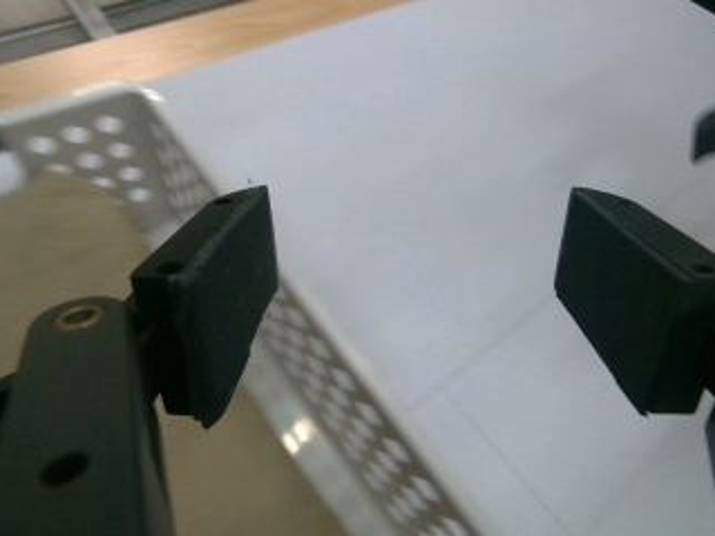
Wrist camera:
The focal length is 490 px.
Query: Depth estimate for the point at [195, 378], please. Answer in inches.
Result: The depth is 3.2 in.
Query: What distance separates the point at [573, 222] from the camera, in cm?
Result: That's 10.4 cm.
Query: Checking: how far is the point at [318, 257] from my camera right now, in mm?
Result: 284 mm from the camera.
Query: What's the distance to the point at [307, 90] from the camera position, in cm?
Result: It's roughly 37.4 cm from the lens.
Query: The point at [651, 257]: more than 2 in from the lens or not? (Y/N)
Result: Y.
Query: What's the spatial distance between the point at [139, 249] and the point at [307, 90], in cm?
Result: Roughly 20.1 cm in a straight line.
